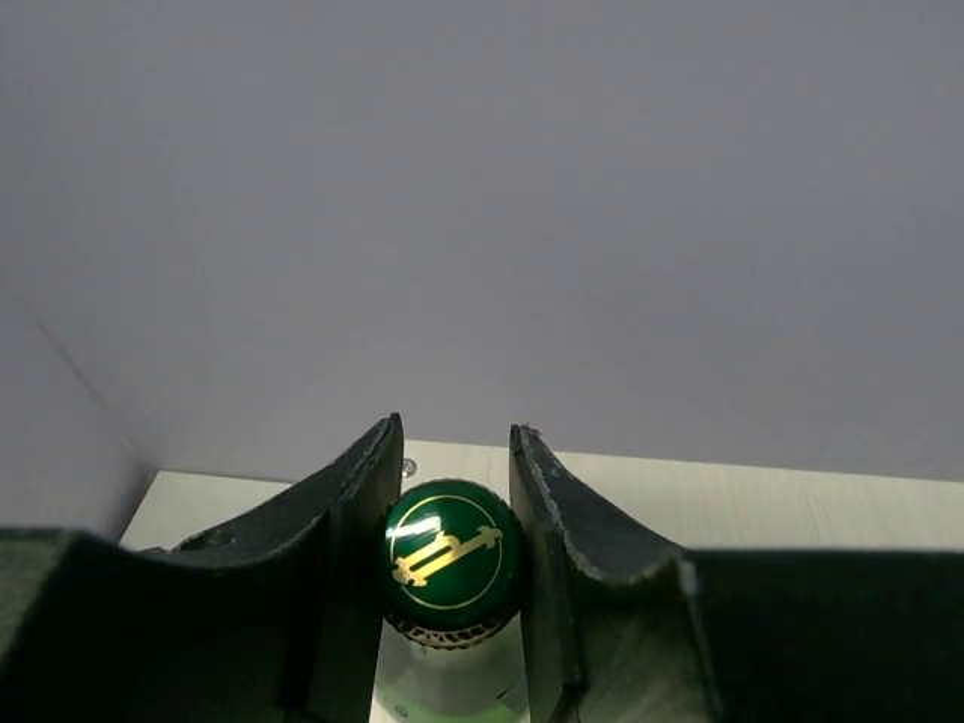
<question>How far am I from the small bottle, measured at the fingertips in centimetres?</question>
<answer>4.7</answer>
